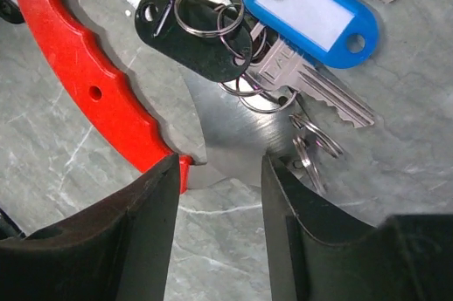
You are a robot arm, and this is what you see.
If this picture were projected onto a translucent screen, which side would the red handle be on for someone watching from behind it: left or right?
right

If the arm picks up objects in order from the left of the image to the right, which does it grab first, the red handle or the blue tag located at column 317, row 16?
the red handle

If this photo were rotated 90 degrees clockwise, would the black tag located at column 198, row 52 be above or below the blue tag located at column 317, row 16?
above

